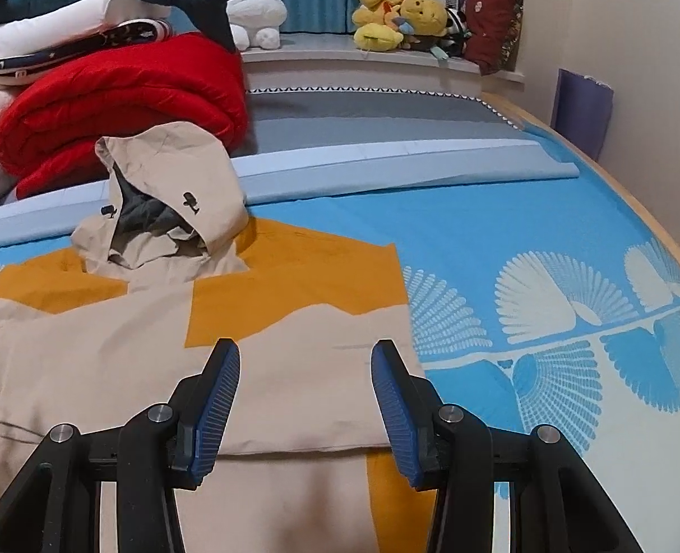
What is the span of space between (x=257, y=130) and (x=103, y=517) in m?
0.782

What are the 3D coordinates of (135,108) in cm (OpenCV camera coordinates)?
(-35.4, -29.6, 48.1)

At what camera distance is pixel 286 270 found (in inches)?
15.48

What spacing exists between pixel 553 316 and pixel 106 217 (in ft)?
2.004

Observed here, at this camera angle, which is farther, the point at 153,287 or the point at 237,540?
the point at 153,287

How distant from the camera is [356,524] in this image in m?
0.213

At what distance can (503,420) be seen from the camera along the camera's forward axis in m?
0.289

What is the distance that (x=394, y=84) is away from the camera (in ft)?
3.321

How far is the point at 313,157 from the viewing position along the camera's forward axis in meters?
0.613

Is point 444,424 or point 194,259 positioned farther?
point 194,259

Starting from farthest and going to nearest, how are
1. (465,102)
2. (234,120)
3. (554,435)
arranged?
1. (465,102)
2. (234,120)
3. (554,435)

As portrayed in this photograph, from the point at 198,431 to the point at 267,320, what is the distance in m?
0.259

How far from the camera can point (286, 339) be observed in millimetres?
314

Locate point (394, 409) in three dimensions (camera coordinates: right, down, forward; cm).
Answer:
(1.6, 3.8, 9.4)

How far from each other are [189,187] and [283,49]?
2.549ft

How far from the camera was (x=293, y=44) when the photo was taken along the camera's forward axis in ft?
3.359

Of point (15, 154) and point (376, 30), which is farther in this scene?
point (376, 30)

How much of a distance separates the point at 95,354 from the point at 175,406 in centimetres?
30.4

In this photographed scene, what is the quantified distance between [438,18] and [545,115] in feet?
1.649

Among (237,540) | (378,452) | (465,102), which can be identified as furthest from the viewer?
(465,102)

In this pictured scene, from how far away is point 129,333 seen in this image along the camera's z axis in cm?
31.2

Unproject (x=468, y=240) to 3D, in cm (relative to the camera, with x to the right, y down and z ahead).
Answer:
(19.1, -5.0, 48.4)

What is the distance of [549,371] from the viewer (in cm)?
32.8
